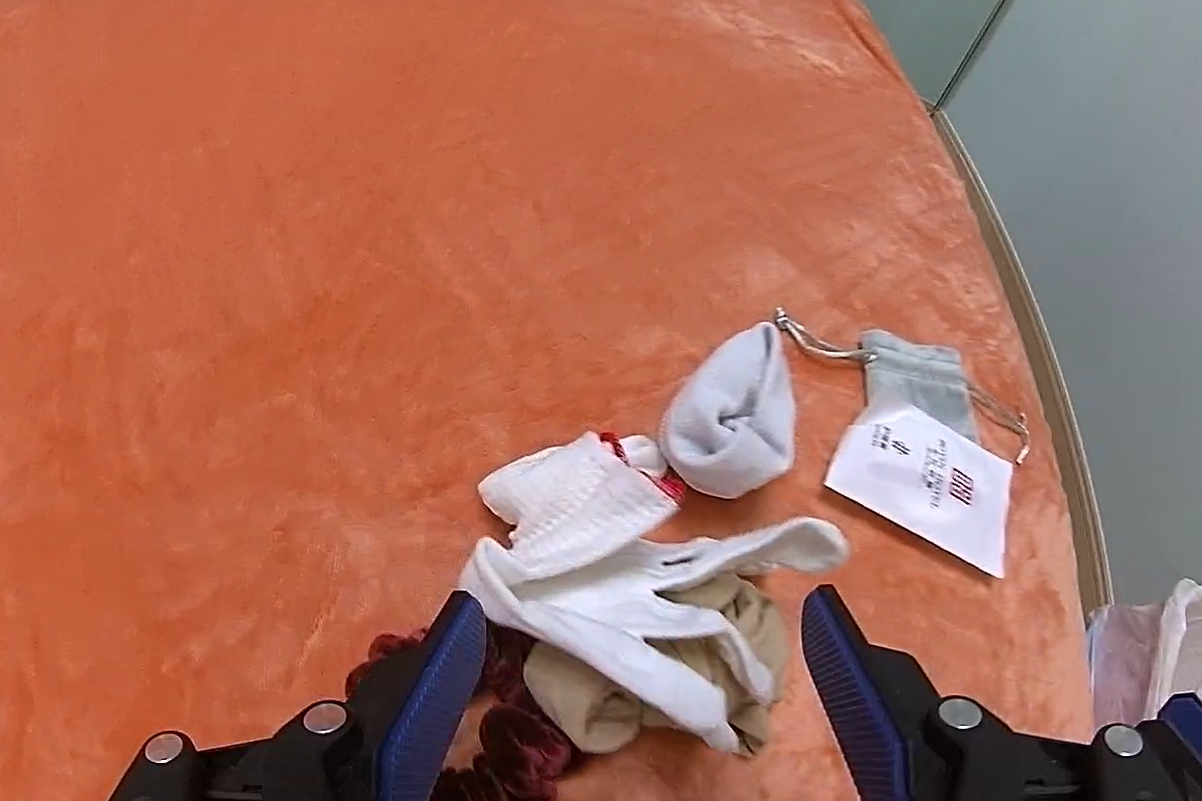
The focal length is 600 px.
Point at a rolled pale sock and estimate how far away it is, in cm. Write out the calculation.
Location: (729, 428)
Edges: (704, 360), (766, 483)
Size in the image = √((766 - 704)² + (483 - 360)²) = 138 px
Real size ≈ 4.7 cm
Distance from the camera = focal length · real size / size in the image = 600 · 4.7 / 138 = 20.4 cm
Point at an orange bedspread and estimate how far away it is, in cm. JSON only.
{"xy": [344, 192], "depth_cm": 25.4}
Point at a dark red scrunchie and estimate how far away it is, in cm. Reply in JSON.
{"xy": [492, 769], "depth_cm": 15.9}
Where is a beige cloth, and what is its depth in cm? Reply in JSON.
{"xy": [598, 700], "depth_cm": 15.2}
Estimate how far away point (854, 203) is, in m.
0.368
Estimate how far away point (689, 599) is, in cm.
17.9
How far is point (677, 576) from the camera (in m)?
0.171
